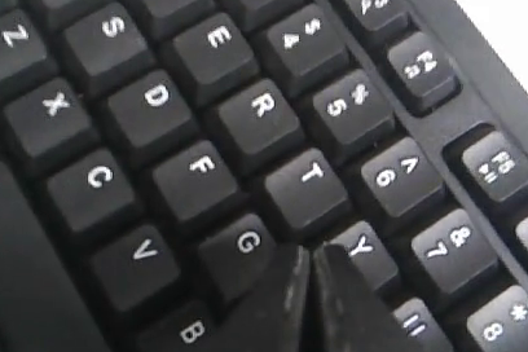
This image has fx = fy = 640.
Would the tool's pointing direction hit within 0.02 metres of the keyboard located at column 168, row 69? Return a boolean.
False

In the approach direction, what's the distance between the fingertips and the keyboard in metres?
0.041 metres.

